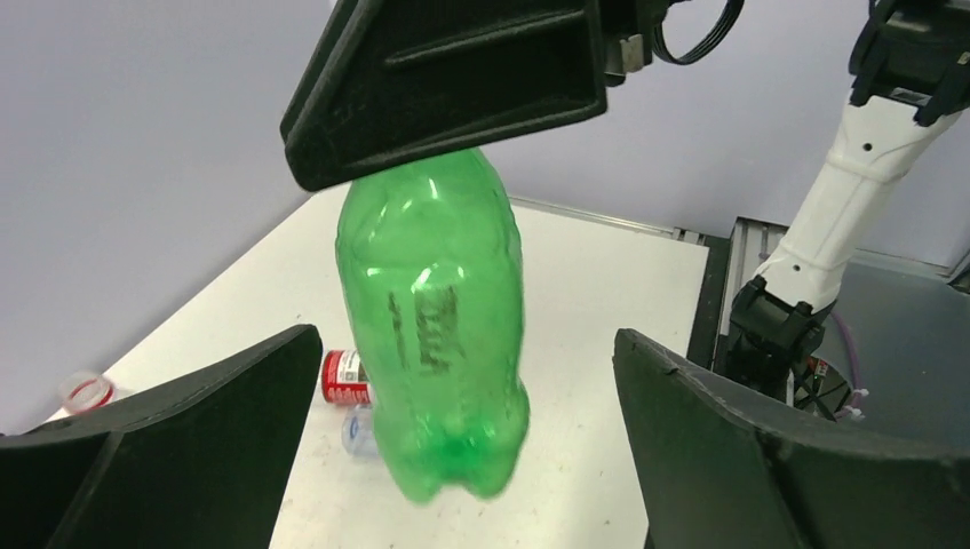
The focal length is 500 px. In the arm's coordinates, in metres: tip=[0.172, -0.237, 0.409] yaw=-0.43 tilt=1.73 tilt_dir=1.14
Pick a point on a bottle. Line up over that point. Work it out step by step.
Bottle: pixel (429, 245)
Spot straight below the gripper: (465, 336)
Offset right in the image ≈ -0.007 m
Offset up in the image ≈ 0.004 m
Image right, in the arm's axes = (cos(yaw), sin(yaw)) = (cos(-0.43), sin(-0.43)) = (0.909, -0.417)
Image up, in the arm's axes = (-sin(yaw), cos(yaw)) = (0.417, 0.909)
Move = offset right × image right + offset up × image up = -0.007 × (0.909, -0.417) + 0.004 × (0.417, 0.909) = (-0.005, 0.007) m
Goal = tip + move = (0.172, -0.237) + (-0.005, 0.007) = (0.167, -0.230) m
Distance to move = √((-0.005)² + 0.007²) = 0.009 m
Lined up to begin with (within 0.02 m)? 0.009 < 0.02, so yes
